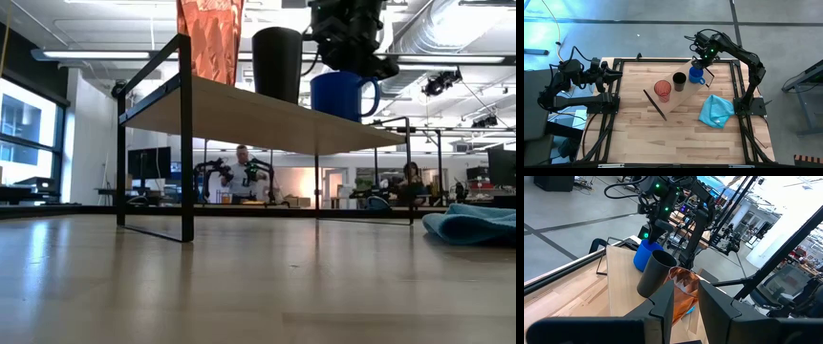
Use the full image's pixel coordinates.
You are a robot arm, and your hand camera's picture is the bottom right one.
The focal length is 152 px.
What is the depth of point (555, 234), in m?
2.020
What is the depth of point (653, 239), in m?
0.538
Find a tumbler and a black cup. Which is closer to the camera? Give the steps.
Tumbler: at (685, 285), depth: about 34.7 cm
Black cup: at (655, 274), depth: about 39.4 cm
Depths: 34.7 < 39.4
Closer: tumbler
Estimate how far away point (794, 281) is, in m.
2.304
